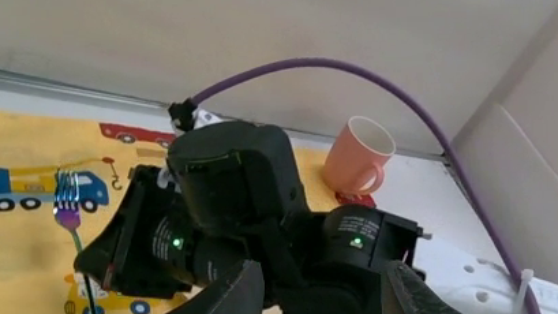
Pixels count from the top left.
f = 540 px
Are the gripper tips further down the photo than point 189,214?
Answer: yes
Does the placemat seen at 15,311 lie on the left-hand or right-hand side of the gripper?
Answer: left
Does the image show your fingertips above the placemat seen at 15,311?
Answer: yes
